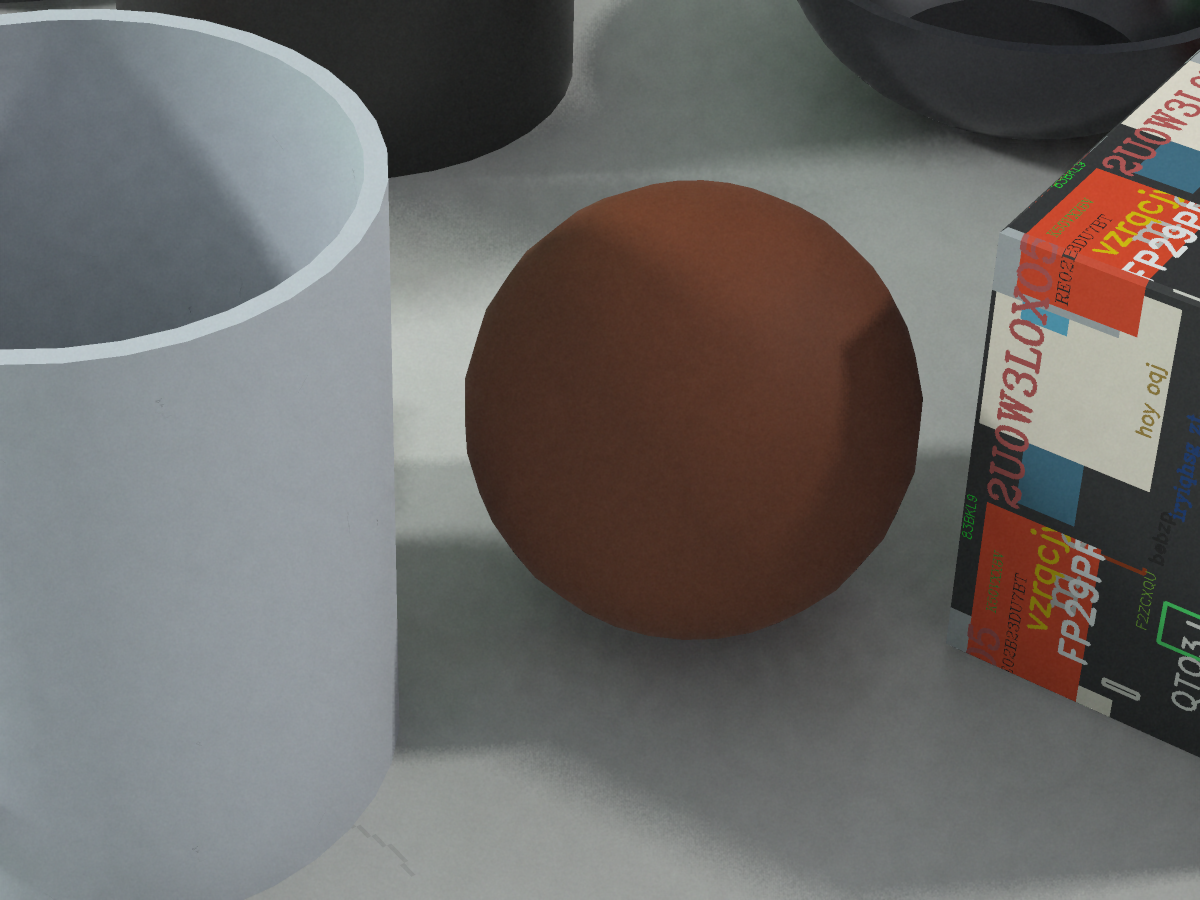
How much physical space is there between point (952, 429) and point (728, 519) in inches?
3.68

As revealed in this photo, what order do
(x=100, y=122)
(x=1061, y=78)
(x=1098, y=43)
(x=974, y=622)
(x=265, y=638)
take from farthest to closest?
(x=1098, y=43) > (x=1061, y=78) > (x=974, y=622) > (x=100, y=122) > (x=265, y=638)

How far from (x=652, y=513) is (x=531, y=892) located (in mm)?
54

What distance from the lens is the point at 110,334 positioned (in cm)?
42.6

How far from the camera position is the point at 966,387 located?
0.491 m

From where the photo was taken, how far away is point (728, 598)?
0.408 metres

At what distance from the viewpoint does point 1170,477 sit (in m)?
0.397

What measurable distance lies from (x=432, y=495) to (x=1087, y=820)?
0.118 metres

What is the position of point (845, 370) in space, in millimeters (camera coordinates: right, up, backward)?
(34, 11, -401)

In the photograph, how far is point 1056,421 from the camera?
0.403 m

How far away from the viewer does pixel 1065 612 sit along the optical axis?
0.420m

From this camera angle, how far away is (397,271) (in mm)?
514

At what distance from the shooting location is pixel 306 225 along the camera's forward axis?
0.399 m

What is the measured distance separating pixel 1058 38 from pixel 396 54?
0.455 feet

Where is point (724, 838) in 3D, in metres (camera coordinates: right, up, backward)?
(0.017, -0.054, -0.405)

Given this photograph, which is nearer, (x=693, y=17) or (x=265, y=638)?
(x=265, y=638)

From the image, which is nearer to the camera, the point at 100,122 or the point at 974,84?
the point at 100,122
